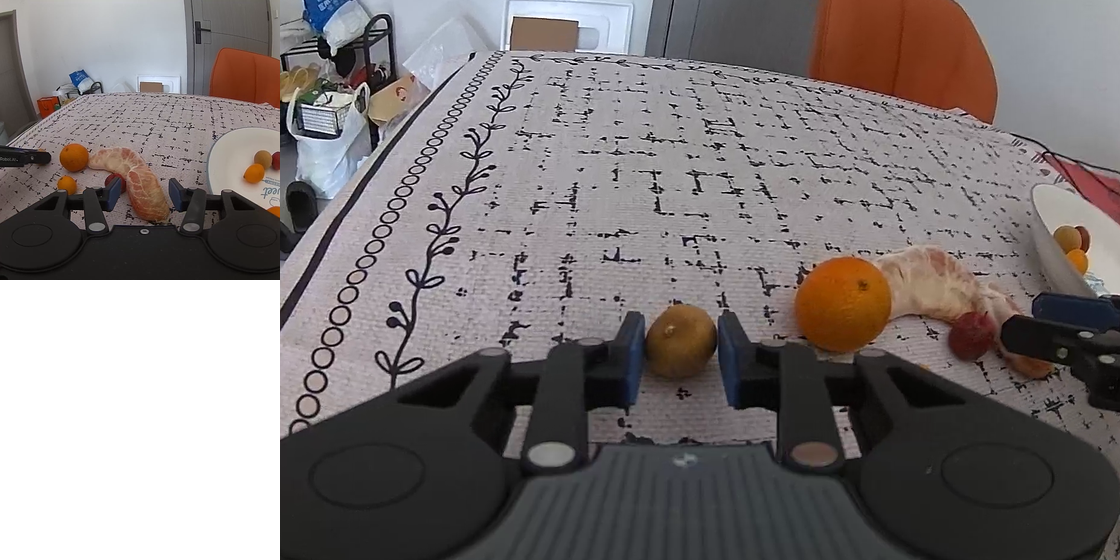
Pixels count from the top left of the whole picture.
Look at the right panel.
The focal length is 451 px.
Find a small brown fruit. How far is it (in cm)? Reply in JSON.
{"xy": [681, 341], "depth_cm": 13.9}
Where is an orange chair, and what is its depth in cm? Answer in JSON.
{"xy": [900, 37], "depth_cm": 74.1}
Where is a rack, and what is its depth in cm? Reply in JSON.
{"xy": [387, 52], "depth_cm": 137.3}
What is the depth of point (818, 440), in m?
0.062
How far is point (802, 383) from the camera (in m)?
0.084
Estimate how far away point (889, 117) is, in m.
0.424
